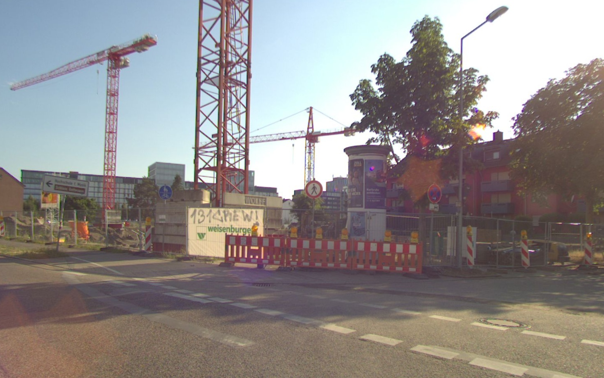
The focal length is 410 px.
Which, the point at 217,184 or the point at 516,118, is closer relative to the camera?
the point at 217,184

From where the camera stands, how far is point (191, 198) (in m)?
18.5

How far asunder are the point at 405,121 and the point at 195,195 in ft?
31.3

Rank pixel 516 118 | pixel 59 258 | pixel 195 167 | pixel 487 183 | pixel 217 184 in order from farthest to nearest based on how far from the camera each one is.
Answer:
pixel 487 183 → pixel 516 118 → pixel 195 167 → pixel 217 184 → pixel 59 258

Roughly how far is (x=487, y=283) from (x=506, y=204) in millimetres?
44642

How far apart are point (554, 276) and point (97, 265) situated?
15740 millimetres

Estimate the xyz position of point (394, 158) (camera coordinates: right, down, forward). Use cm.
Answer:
(369, -120, 1666)

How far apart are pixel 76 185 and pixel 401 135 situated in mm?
13760

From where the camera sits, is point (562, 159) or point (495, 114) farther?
point (562, 159)

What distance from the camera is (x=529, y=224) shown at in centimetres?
4043

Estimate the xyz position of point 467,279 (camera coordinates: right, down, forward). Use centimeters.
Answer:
(497, 267, 1247)

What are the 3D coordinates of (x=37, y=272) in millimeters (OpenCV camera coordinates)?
(-7349, 2243, 11139)

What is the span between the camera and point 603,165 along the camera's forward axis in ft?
62.6

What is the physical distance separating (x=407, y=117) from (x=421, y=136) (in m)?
1.03

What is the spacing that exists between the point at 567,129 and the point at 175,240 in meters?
20.3

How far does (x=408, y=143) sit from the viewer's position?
1599cm

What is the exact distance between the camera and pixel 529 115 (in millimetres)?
22963

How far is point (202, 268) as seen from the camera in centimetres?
1282

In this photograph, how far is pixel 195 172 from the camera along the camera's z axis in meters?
21.3

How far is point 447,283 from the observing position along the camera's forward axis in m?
11.2

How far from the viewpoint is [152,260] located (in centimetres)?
1482

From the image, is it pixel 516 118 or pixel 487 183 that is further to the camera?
pixel 487 183

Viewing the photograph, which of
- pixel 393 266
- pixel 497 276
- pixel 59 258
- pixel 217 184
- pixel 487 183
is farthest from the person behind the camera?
pixel 487 183
